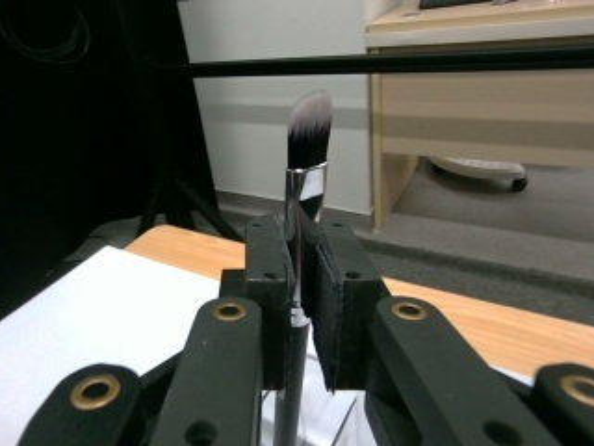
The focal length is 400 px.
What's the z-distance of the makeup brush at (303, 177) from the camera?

Roughly 4 inches.

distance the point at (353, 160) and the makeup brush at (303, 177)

It's about 55 inches.

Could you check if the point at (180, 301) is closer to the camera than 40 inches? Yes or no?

Yes

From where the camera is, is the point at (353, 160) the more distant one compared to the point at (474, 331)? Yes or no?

Yes

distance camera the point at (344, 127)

The camera is 55 inches from the point at (344, 127).

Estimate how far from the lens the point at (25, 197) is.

45 inches from the camera.

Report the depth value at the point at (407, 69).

It's 37 inches away.

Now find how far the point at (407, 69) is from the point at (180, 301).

Around 30 inches.

